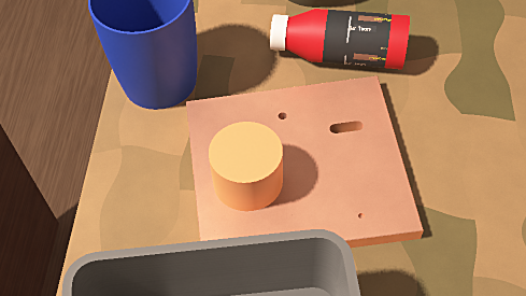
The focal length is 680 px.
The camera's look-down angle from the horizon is 55 degrees.
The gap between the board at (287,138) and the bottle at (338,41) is 1.0 centimeters.
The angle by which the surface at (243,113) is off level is 0 degrees.
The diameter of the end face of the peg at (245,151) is 5.4 centimeters.
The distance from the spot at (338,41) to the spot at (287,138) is 9.5 centimeters.
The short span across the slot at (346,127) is 1.0 centimeters.
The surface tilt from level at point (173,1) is 87 degrees.
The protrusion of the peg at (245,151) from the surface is 4.1 centimeters.
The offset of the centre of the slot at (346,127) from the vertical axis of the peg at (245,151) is 9.4 centimeters.
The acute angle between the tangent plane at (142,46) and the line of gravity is 1 degree.
